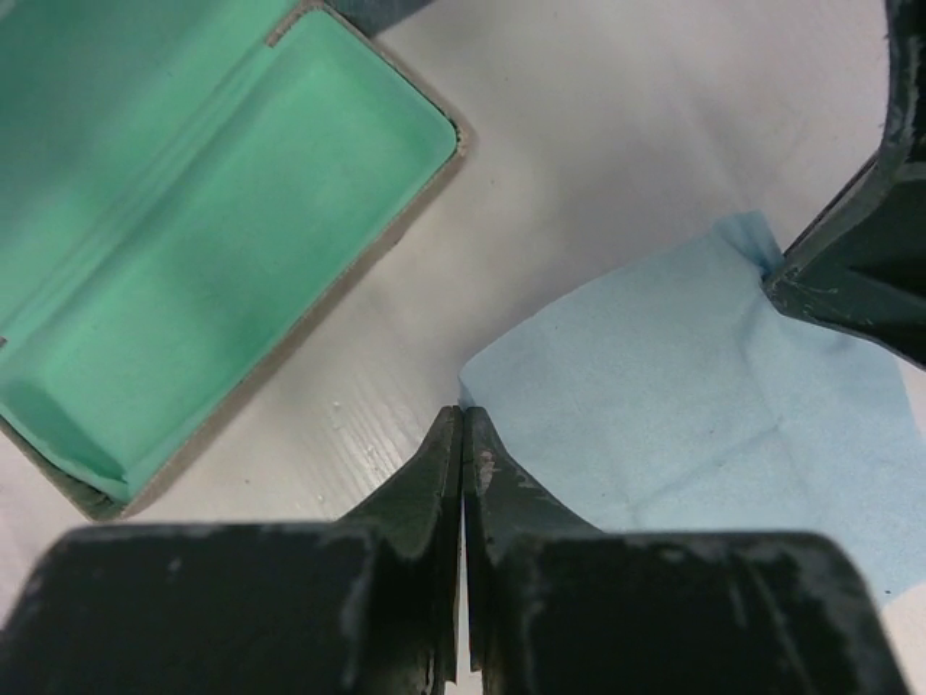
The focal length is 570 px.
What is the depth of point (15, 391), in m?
0.176
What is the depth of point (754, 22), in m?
0.178
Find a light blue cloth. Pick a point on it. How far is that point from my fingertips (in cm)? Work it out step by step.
Where the fingertips would meet: at (462, 419), depth: about 14.9 cm
Light blue cloth: at (680, 420), depth: about 17.5 cm
Ahead = object depth - fingertip depth = 17.5 - 14.9 = 2.6 cm
Right of the fingertips: about 6.7 cm
Down from the fingertips: about 0.4 cm
Total distance = sqrt(ahead^2 + right^2 + down^2) = sqrt(2.6^2 + 6.7^2 + 0.4^2) = 7.2 cm
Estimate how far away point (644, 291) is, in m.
0.175
